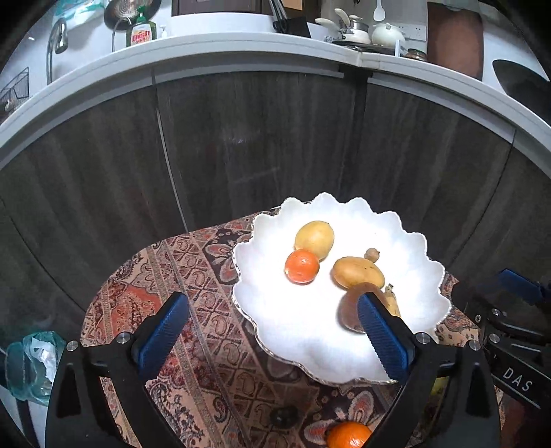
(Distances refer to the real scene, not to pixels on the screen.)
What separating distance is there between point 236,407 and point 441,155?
0.506 metres

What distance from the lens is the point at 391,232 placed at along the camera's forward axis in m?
0.304

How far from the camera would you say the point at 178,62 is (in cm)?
22.7

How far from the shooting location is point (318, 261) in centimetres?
27.7

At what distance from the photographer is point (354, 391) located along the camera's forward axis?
0.179 m

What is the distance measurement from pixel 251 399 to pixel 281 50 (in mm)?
508

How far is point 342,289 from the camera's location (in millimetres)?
277

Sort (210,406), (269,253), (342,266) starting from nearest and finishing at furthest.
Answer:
(210,406) < (342,266) < (269,253)

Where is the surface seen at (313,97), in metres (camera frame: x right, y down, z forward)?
(0.087, -0.291, 0.381)

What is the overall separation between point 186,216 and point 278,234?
225 mm

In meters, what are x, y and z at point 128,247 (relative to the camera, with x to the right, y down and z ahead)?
(-0.315, 0.031, 0.383)

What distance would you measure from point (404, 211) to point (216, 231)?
0.411 m

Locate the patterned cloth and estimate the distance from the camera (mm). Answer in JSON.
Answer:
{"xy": [193, 275], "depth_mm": 297}

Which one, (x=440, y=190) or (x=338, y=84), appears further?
(x=338, y=84)

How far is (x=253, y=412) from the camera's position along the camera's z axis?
16.5 centimetres

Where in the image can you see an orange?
(349, 435)

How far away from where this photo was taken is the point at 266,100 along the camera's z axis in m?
0.345

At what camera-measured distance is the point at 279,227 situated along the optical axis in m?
0.308

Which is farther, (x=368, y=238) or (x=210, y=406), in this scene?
(x=368, y=238)
